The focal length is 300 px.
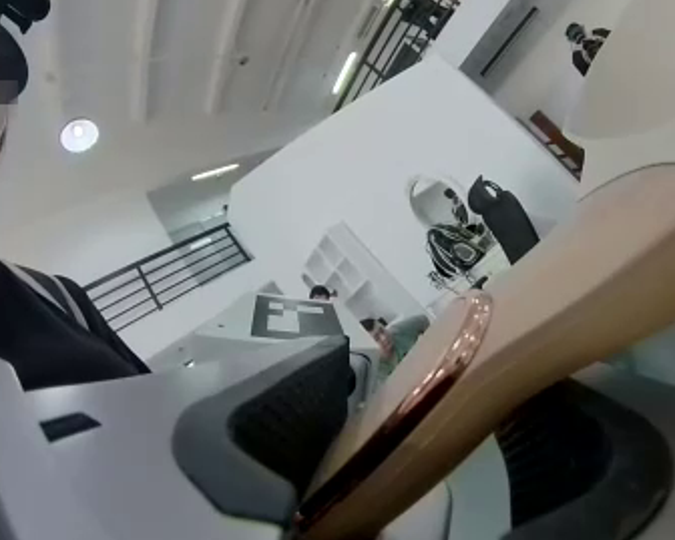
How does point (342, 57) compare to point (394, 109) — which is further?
point (342, 57)

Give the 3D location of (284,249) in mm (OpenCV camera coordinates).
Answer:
(-746, -269, 4387)

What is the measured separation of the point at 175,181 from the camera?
559.1 cm

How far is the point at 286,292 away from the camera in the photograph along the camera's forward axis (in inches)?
195.36

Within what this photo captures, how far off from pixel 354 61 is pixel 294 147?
5.16 m

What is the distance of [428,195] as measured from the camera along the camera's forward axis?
7.931 feet

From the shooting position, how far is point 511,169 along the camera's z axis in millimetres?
1837

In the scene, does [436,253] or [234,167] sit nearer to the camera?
[436,253]

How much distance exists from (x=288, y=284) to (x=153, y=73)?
15.231 ft

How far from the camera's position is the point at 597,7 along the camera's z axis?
2006 mm

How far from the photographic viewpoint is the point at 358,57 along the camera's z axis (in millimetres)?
6436

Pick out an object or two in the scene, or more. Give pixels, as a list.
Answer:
- handle [581, 302]

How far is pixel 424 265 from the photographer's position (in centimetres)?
284.7

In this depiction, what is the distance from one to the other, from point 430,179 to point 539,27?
323.6cm

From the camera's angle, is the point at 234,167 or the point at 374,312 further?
the point at 234,167

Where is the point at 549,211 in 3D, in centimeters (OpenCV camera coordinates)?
(149.6, -36.0, 179.2)

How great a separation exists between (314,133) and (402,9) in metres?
2.38

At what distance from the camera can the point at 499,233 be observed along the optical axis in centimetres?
148.6
